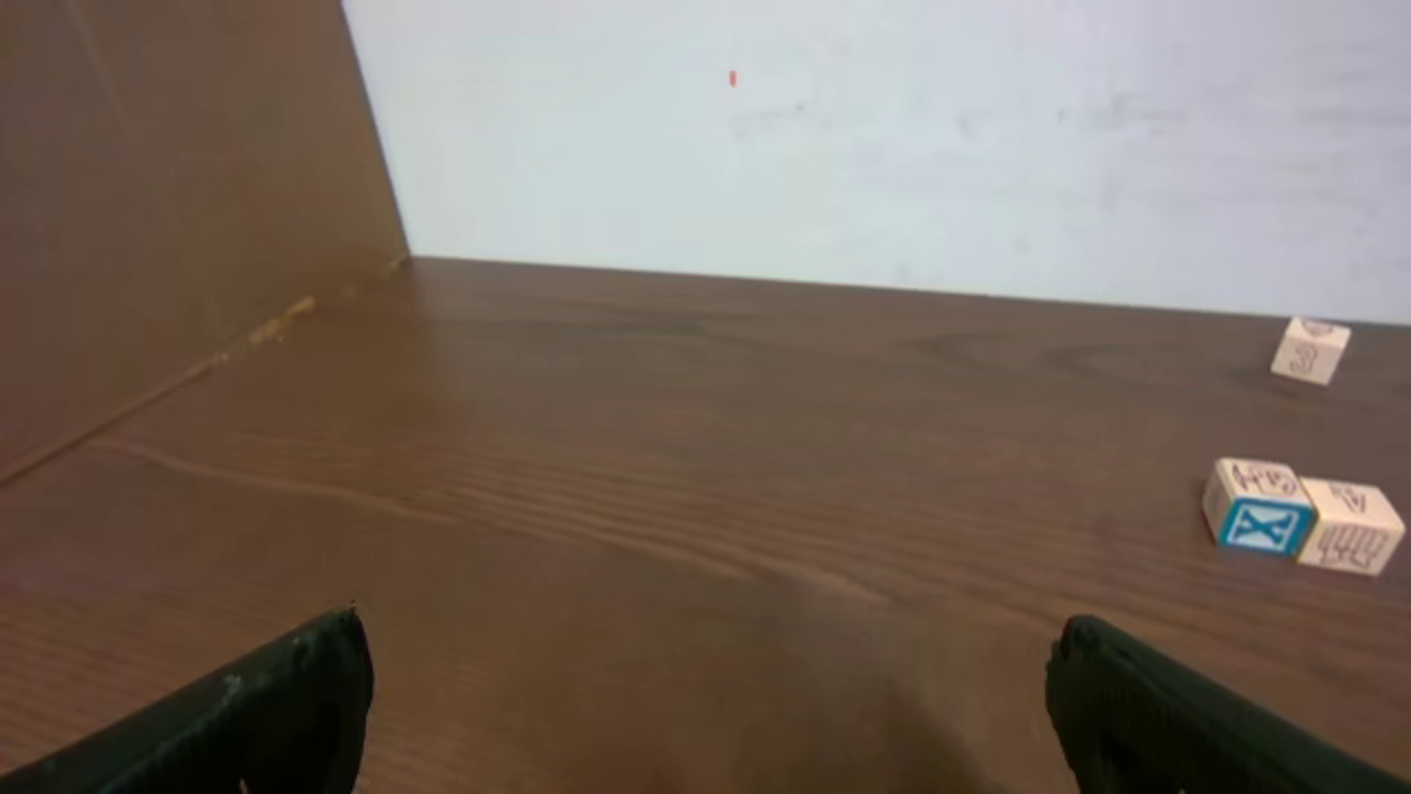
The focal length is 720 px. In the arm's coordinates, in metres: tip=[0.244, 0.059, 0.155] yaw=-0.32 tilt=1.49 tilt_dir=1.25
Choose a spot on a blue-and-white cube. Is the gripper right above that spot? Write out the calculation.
Blue-and-white cube: pixel (1257, 506)
Spot straight below the gripper: below the picture
Error right in the picture ~ 0.241 m
Error up in the picture ~ 0.183 m
Picture right, in the arm's axes = (cos(yaw), sin(yaw)) = (cos(-0.32), sin(-0.32)) = (0.949, -0.315)
Picture up, in the arm's axes = (-sin(yaw), cos(yaw)) = (0.315, 0.949)
Move = error right * picture right + error up * picture up = 0.241 * (0.949, -0.315) + 0.183 * (0.315, 0.949) = (0.286, 0.098) m
Goal = tip + move = (0.244, 0.059) + (0.286, 0.098) = (0.530, 0.157) m
Length of the move = sqrt(0.286**2 + 0.098**2) = 0.302 m
Lined up (within 0.02 m)? 0.302 >= 0.02, so no
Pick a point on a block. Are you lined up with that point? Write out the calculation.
Block: pixel (1359, 528)
Spot straight below the gripper: below the picture
Error right in the picture ~ 0.273 m
Error up in the picture ~ 0.166 m
Picture right, in the arm's axes = (cos(yaw), sin(yaw)) = (cos(-0.32), sin(-0.32)) = (0.949, -0.315)
Picture up, in the arm's axes = (-sin(yaw), cos(yaw)) = (0.315, 0.949)
Move = error right * picture right + error up * picture up = 0.273 * (0.949, -0.315) + 0.166 * (0.315, 0.949) = (0.311, 0.072) m
Goal = tip + move = (0.244, 0.059) + (0.311, 0.072) = (0.555, 0.131) m
Length of the move = sqrt(0.311**2 + 0.072**2) = 0.319 m
Lined up (within 0.02 m)? 0.319 >= 0.02, so no
